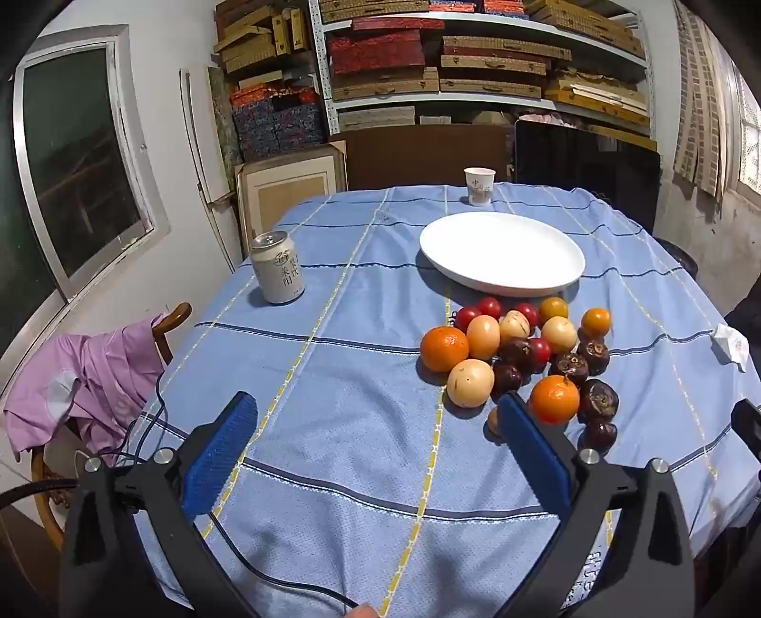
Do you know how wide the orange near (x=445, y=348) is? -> About 4.5cm
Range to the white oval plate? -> About 43.0cm
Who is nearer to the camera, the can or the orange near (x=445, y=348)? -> The orange
